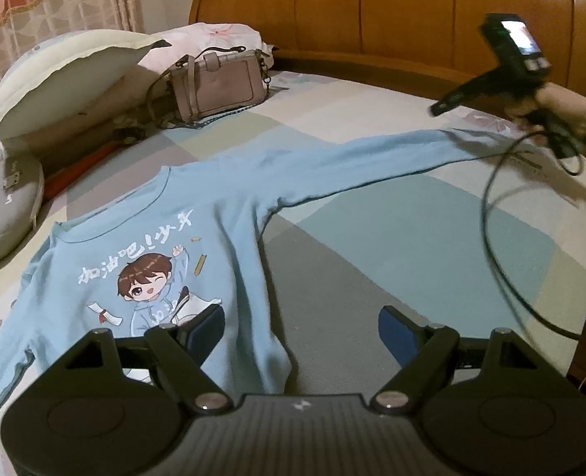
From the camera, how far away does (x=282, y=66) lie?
3.055 ft

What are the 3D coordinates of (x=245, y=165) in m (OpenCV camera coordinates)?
(-0.070, -0.107, 0.441)

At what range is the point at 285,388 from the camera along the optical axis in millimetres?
199

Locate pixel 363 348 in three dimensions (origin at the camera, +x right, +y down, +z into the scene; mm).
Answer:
(52, 82, 214)

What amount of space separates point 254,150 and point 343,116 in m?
0.190

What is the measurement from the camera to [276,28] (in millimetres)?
882

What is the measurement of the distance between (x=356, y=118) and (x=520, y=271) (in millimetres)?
401

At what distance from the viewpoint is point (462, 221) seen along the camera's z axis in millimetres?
292

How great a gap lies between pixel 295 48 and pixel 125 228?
81.3 centimetres

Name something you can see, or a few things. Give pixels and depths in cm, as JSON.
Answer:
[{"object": "wooden headboard", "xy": [387, 13], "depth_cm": 57.4}, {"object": "beige handbag", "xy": [218, 87], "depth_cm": 62.4}, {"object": "patchwork bedspread", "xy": [387, 256], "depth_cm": 27.6}, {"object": "light blue long-sleeved shirt", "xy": [148, 256], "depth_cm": 31.3}]

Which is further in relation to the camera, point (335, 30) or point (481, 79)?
point (335, 30)

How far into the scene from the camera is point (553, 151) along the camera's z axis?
0.265 meters

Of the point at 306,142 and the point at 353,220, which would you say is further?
the point at 306,142

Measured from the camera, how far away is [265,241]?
0.313 m

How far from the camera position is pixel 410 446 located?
0.045 meters

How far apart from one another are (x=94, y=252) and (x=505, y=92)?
545 millimetres

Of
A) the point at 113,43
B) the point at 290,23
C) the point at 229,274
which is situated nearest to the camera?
the point at 229,274

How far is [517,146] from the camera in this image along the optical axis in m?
0.395
